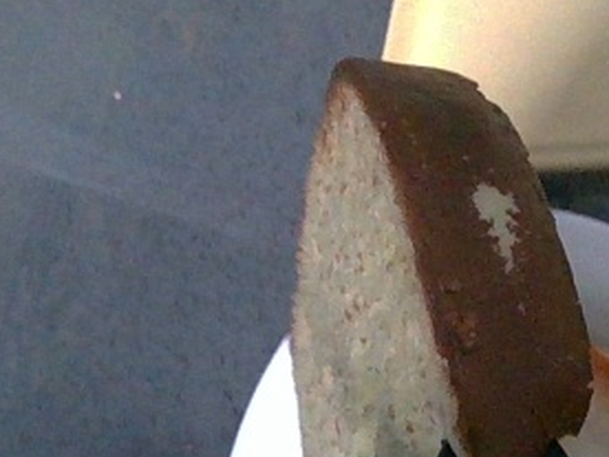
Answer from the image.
Question: For this photo, is point [415, 440] or point [164, 140] closer to the camera?
1: point [415, 440]
2: point [164, 140]
Answer: 1

Question: Give the depth of point [122, 20] relative to the camera.
1: 214 millimetres
2: 336 millimetres
3: 828 millimetres
4: 527 millimetres
Answer: 4

Question: Tell me the distance from the viewpoint to point [440, 113].
1: 227 millimetres
2: 114 millimetres
3: 452 millimetres
4: 57 millimetres
Answer: 2

Question: Roughly how far is point [440, 113] from point [415, 440] in the actual scene?
1: 42 millimetres
2: 82 millimetres
Answer: 1

